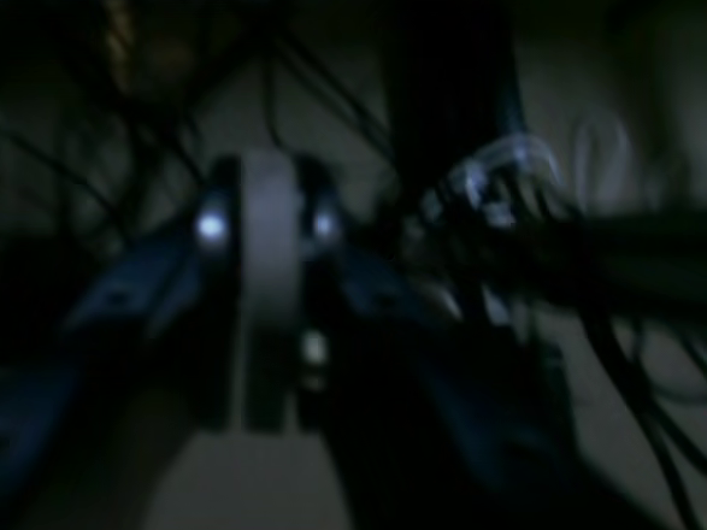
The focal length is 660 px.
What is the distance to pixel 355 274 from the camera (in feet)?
0.32

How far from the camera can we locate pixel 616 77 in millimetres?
670

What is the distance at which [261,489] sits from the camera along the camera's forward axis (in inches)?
35.24

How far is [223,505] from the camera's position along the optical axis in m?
0.89

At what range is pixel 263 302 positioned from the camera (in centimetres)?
9.4

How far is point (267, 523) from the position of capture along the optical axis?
89.5 cm

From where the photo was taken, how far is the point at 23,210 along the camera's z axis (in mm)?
755

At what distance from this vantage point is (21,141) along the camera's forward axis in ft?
2.44
